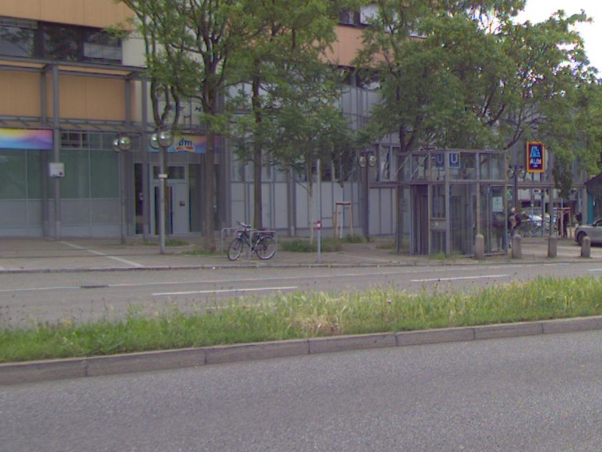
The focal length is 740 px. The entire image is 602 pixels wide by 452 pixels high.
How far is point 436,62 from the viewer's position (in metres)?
26.7

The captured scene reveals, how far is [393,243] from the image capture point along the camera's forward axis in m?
26.2

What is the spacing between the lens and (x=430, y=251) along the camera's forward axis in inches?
942

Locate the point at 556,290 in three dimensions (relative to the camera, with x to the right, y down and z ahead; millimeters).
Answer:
(3324, 812, 9321)

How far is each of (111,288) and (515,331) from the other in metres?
9.36

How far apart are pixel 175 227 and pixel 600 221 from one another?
63.0 feet

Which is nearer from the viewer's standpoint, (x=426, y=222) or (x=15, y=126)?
(x=426, y=222)

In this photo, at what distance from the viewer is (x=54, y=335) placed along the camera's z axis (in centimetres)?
694

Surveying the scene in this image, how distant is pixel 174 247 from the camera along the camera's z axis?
81.7ft

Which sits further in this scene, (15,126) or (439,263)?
(15,126)

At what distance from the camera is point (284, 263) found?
2141 centimetres

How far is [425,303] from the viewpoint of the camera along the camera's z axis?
852 cm

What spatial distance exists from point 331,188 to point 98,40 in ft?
41.2

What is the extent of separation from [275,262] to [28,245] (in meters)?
8.48

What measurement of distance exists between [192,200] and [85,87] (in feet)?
25.1

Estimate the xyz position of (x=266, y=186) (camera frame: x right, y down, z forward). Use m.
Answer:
(-1.61, -1.87, 36.82)

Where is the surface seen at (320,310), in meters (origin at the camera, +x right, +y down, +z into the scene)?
(0.23, 0.88, 8.03)

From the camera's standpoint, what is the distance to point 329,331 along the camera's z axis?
24.6 feet

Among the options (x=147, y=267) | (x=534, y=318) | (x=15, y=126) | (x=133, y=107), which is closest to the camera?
(x=534, y=318)

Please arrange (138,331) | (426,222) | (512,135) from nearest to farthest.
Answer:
(138,331)
(426,222)
(512,135)

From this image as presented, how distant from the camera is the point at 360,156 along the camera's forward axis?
112 feet

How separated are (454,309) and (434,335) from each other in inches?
30.8

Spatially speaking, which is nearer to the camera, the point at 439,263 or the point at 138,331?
the point at 138,331
